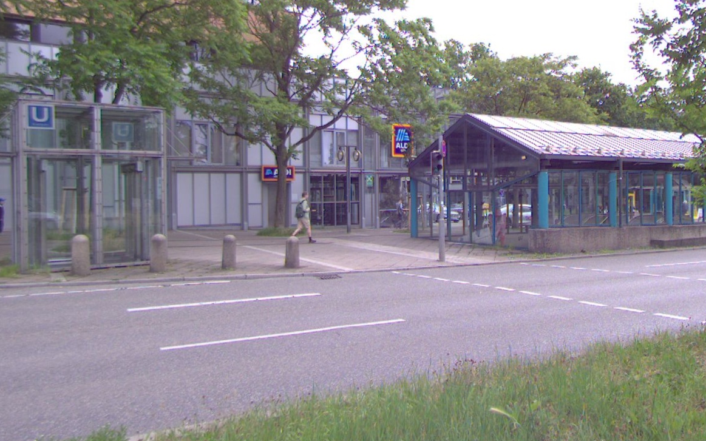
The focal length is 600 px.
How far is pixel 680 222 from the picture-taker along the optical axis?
22.0m

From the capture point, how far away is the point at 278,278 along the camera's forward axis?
1270cm

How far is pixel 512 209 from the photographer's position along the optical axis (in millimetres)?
33512

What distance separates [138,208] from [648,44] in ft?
43.0

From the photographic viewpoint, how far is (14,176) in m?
13.4

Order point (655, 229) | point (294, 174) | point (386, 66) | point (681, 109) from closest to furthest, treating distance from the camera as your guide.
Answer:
point (681, 109), point (655, 229), point (386, 66), point (294, 174)

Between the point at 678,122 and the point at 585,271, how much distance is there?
8606 millimetres

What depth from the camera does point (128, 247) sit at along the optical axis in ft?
50.8

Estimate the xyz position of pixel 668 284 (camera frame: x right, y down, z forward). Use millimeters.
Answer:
(5602, 1116, 10104)

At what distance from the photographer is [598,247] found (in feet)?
61.8

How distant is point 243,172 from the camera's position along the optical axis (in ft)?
99.3

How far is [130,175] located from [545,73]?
2614cm

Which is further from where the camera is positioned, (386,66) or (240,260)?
(386,66)

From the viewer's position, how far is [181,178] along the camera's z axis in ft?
95.0

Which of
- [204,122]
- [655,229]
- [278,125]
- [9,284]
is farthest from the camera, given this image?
[204,122]

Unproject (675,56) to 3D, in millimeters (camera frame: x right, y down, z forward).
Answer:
(2428, -1191, 4206)

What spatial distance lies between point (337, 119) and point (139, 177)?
18.8 metres

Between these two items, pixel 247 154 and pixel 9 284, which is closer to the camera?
pixel 9 284

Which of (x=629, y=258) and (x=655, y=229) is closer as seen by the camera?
(x=629, y=258)

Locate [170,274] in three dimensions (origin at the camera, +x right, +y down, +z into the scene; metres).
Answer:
(-3.72, 1.06, 13.00)

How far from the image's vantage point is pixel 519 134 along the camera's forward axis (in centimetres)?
1940

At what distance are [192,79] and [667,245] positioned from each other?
71.6 ft

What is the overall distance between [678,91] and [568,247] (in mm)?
14860
